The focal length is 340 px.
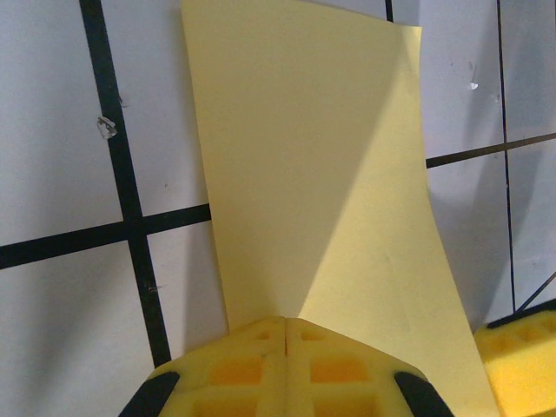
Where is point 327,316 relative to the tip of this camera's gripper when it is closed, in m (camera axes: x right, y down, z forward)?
(0.015, -0.001, 0.014)

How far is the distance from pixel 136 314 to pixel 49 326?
0.016 m

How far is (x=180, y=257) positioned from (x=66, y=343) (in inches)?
1.05

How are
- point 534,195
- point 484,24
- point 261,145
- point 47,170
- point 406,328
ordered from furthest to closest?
point 534,195 > point 484,24 > point 406,328 > point 261,145 > point 47,170

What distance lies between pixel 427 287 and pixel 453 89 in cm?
8.9

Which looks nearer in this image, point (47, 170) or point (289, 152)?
point (47, 170)

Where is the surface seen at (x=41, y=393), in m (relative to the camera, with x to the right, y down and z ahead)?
(-0.043, 0.034, 0.063)

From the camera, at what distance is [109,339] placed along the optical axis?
0.227 feet

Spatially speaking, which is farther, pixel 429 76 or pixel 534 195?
pixel 534 195

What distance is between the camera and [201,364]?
6.8cm

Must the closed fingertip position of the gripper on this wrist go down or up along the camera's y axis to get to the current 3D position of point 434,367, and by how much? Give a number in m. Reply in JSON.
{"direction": "down", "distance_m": 0.031}

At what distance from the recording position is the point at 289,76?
9.5 cm

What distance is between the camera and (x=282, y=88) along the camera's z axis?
94mm

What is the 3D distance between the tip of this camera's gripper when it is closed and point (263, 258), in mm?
22

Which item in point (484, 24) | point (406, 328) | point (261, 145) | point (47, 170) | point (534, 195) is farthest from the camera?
point (534, 195)

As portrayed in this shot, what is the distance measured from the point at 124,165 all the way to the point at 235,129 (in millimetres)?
28

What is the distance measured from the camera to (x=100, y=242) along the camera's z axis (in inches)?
2.67

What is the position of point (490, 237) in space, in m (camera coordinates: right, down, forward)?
(0.113, 0.014, 0.180)

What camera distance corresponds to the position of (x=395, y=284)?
0.129 metres

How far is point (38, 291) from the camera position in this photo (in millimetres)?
62

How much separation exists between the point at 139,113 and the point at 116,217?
0.073ft

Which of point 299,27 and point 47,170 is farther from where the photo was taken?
point 299,27

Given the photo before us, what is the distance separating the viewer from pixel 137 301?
7.2cm

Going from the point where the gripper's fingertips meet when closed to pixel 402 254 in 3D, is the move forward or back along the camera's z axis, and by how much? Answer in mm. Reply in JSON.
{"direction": "forward", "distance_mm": 37}

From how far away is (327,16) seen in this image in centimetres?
10.4

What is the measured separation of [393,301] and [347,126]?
0.221 feet

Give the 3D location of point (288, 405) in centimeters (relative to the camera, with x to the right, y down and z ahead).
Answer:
(0.2, 3.2, 5.6)
